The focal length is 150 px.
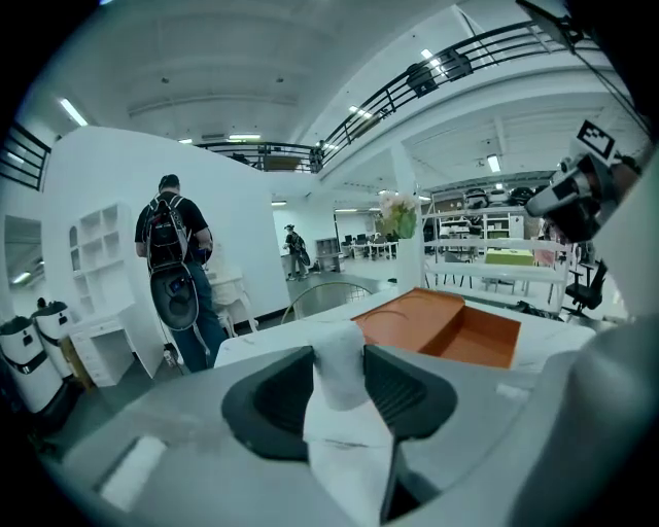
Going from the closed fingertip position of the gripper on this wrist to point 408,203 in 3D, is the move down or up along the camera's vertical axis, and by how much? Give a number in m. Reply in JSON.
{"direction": "up", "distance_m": 0.232}

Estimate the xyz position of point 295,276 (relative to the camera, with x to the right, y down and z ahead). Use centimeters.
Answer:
(-114.5, 24.8, 437.5)

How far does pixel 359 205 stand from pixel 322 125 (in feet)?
11.557

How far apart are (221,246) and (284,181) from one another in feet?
8.216

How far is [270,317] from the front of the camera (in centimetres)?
204.0

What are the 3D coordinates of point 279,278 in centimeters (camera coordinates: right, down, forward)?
(-77.7, 15.0, 211.0)

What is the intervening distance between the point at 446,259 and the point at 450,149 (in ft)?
7.089

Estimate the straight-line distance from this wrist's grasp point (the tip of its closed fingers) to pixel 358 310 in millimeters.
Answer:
395

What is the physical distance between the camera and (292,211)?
457.6cm

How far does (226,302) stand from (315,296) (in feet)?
5.350

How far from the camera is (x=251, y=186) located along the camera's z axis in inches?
70.08

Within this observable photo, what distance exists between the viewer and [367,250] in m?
6.674

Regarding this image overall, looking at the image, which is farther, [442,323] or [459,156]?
[459,156]

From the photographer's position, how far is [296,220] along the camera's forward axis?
4653 mm

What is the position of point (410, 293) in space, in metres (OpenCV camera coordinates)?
(0.196, 0.068, 0.377)

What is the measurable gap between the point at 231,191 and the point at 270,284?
1322 mm

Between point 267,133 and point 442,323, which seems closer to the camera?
point 442,323

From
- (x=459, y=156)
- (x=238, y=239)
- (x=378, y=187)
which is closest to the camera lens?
(x=238, y=239)

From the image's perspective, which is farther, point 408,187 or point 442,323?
point 408,187

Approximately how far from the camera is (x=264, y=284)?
197.1 cm

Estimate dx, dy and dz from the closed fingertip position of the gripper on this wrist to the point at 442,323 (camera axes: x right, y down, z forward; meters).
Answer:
(0.181, 0.046, 0.124)

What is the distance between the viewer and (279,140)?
5.221 meters

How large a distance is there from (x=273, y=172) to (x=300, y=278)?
2.820 meters

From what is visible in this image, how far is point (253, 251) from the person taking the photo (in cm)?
187.2

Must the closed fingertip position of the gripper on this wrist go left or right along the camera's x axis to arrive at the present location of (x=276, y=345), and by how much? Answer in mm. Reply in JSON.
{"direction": "left", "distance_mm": 153}

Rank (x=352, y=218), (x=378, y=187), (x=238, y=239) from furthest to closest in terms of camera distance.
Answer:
(x=352, y=218) > (x=378, y=187) > (x=238, y=239)

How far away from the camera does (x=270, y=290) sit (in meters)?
2.030
